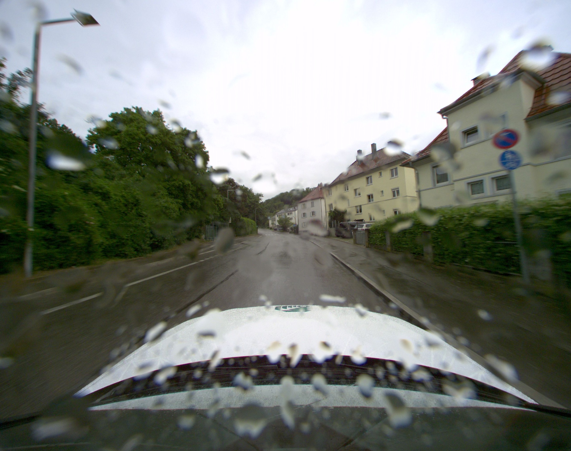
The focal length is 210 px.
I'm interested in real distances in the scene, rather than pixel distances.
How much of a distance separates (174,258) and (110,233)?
2.97m

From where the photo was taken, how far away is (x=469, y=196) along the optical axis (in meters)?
10.8

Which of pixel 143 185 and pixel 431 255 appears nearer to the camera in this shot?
pixel 431 255

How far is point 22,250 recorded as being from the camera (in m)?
6.39

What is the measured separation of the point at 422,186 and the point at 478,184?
308 cm

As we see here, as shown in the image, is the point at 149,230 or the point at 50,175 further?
the point at 149,230

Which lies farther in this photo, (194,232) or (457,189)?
(194,232)

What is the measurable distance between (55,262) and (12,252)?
1013 millimetres

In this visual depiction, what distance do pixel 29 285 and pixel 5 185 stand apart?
3048 mm

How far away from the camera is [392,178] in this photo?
29220 mm

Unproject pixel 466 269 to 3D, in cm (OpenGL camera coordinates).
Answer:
(469, -118, -566)

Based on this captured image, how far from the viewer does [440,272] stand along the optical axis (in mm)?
5833

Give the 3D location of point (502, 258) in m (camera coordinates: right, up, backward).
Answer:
(4.90, -0.78, -4.92)

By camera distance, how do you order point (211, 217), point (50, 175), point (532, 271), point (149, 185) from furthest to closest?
point (211, 217), point (149, 185), point (50, 175), point (532, 271)

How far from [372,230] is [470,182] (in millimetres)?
5390

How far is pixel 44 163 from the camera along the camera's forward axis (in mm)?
8918

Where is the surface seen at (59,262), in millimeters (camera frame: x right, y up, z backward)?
(-7741, -1274, -7184)

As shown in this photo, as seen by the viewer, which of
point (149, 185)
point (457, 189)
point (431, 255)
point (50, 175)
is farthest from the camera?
point (149, 185)

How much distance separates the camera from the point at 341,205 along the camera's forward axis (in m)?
34.5

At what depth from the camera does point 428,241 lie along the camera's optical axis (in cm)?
728

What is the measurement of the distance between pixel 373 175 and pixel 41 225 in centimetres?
3302

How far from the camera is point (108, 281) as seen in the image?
6624 mm

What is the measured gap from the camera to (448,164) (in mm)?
12378
